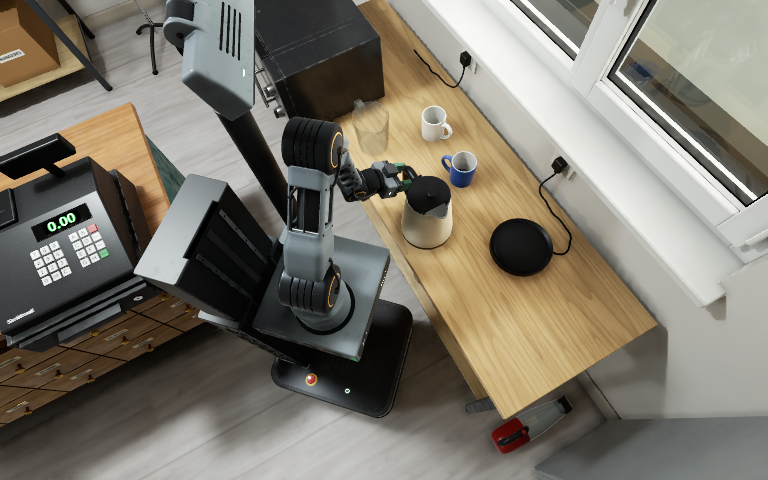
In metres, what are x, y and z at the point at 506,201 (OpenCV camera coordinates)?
(0.388, -0.122, 1.306)

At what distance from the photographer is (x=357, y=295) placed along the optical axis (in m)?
1.076

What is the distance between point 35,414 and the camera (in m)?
1.796

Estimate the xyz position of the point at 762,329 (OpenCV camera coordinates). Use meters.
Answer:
(0.810, 0.191, 0.882)

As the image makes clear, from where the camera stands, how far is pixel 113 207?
1.091 metres

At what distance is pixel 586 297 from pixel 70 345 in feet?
5.435

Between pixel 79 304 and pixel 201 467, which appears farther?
pixel 201 467

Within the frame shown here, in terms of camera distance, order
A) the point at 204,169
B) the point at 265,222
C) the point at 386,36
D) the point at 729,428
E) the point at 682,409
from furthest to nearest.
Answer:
1. the point at 204,169
2. the point at 265,222
3. the point at 386,36
4. the point at 682,409
5. the point at 729,428

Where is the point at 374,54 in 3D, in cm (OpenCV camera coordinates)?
(-3.0, -58.9, 131.0)

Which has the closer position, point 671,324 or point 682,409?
point 671,324

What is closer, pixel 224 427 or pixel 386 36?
pixel 386 36

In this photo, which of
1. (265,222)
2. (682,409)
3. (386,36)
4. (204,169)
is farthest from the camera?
(204,169)

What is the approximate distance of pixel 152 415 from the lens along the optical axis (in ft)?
6.135

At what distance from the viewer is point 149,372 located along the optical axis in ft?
6.397

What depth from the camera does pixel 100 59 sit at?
2.846 meters

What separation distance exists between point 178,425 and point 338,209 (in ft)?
4.157

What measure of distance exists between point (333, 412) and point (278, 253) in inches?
39.81

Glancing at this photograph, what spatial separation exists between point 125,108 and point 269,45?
58.5 centimetres

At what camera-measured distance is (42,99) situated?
8.938 feet

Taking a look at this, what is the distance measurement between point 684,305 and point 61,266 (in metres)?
1.567

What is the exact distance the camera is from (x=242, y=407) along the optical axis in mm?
1860

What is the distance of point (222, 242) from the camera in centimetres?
85.0

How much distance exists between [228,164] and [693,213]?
2.215 meters
